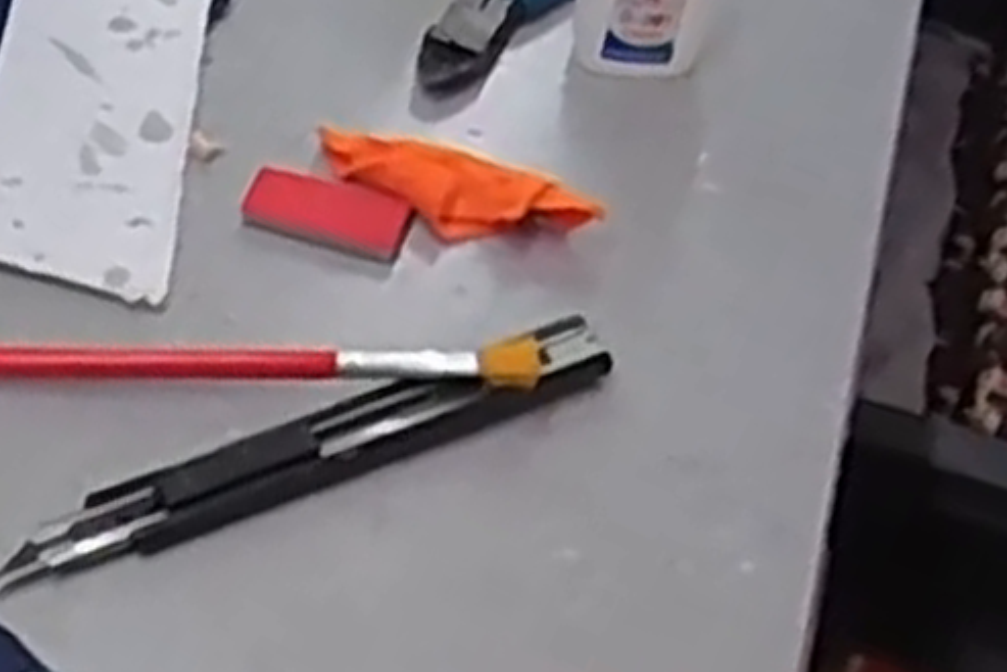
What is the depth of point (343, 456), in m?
0.338
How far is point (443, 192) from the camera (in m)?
0.398
